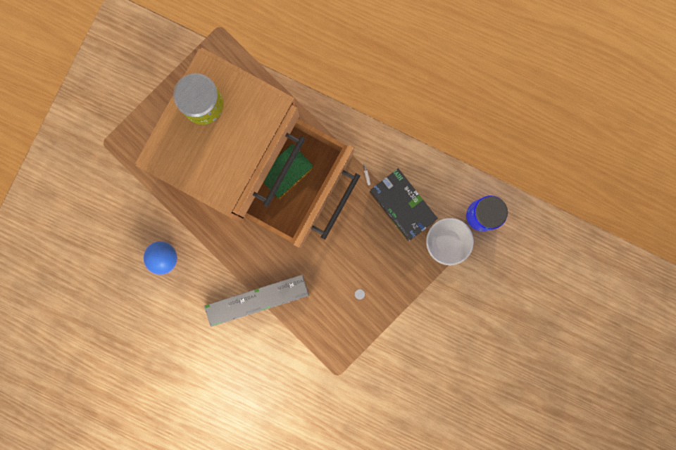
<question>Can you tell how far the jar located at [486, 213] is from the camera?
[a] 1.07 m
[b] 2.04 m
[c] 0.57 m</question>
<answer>[b] 2.04 m</answer>
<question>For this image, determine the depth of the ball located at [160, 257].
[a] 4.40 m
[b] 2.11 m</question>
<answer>[b] 2.11 m</answer>
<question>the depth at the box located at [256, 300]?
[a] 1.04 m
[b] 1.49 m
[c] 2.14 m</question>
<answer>[c] 2.14 m</answer>
